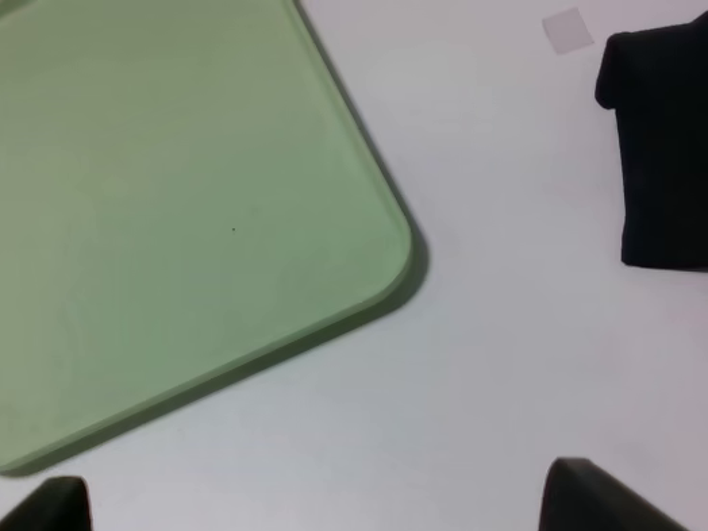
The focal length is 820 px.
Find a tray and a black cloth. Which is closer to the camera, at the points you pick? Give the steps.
Tray: at (162, 201), depth ≈ 48.3 cm
Black cloth: at (651, 80), depth ≈ 37.7 cm
Compare the depths: 37.7 < 48.3
Answer: black cloth
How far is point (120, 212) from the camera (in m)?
0.489
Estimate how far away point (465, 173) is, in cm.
43.1
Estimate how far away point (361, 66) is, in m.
0.487
